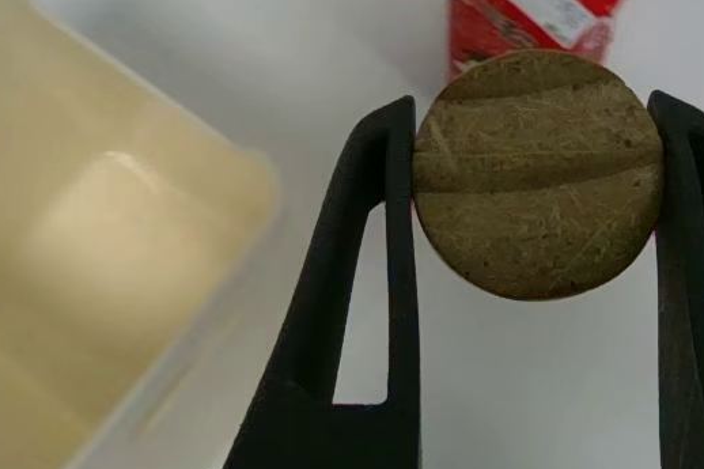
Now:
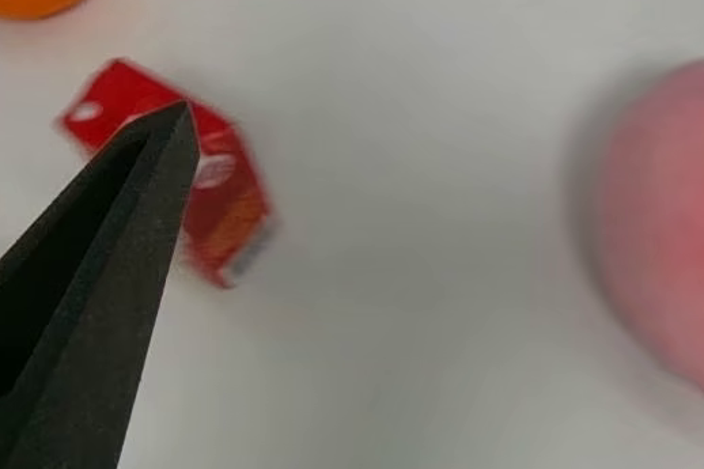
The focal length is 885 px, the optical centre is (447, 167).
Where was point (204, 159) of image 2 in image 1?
[593, 22]
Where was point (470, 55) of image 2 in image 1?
out of view
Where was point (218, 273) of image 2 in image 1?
hidden
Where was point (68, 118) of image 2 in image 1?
out of view
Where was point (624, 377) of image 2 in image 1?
out of view
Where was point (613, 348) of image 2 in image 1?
out of view
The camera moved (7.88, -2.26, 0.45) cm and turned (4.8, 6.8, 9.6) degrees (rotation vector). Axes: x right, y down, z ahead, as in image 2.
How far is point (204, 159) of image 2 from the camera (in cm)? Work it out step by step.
In image 1: (593, 22)
Lens distortion: small
With the camera's turn undone = (593, 22) rotated by (-4.8, -6.8, -9.6) degrees = (467, 85)
Shift in x = 467 - 204 = 263 px
Pixels from centre = 467 - 447 = 20 px
Depth = (focal length × move right - pixels from centre × move ahead) / shift = (885 × 7.88 - 20 × 0.45) / 263 = (6973.8 - 9) / 263 = 6964.8 / 263 = 26.5 cm
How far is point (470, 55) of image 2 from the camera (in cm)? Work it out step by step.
In image 1: out of view, so can't triangulate
Estimated depth ≈ 38.7 cm
